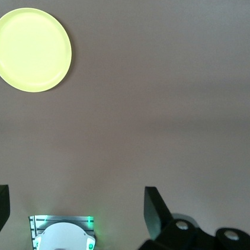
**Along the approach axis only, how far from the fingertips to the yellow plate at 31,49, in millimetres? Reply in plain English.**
The forward offset of the yellow plate at 31,49 from the gripper's fingertips along the tool axis is 384 millimetres.

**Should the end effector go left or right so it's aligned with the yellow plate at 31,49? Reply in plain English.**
Horizontally, the yellow plate at 31,49 is offset from the gripper to the left.

